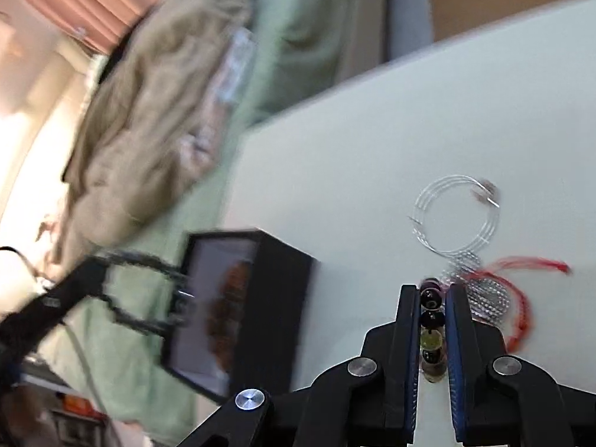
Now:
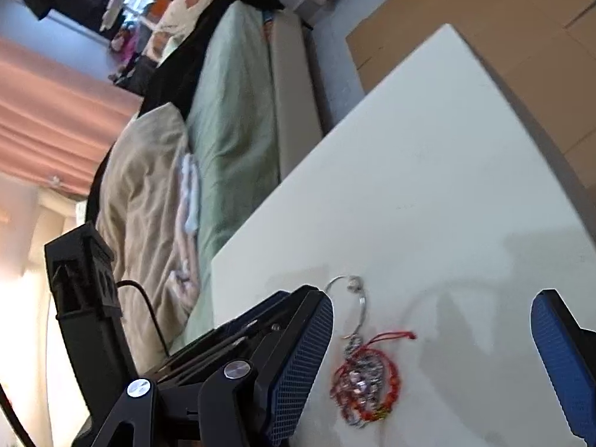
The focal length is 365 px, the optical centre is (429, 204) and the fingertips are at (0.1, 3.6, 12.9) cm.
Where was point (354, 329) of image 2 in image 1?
[473, 244]
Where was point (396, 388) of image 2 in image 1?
[524, 333]
